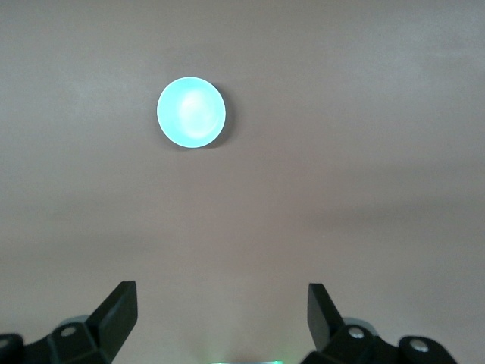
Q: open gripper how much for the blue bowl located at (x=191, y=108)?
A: 4.7 in
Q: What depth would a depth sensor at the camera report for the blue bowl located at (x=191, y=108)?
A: 21.3 in
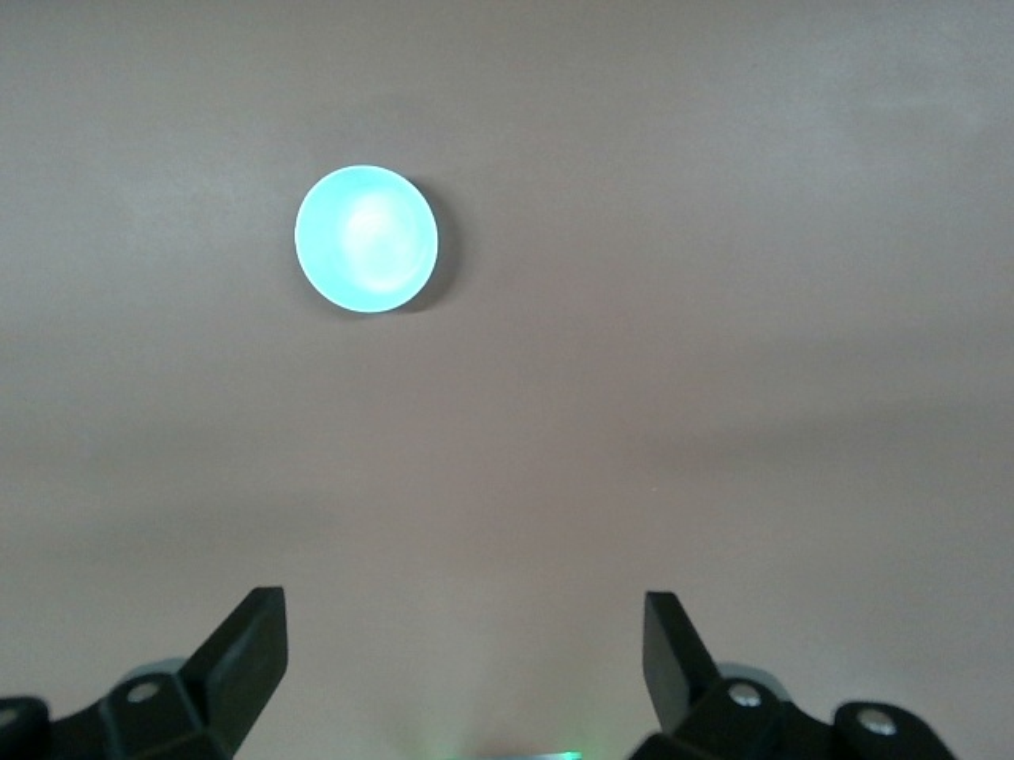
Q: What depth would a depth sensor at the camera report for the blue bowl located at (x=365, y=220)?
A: 21.3 in
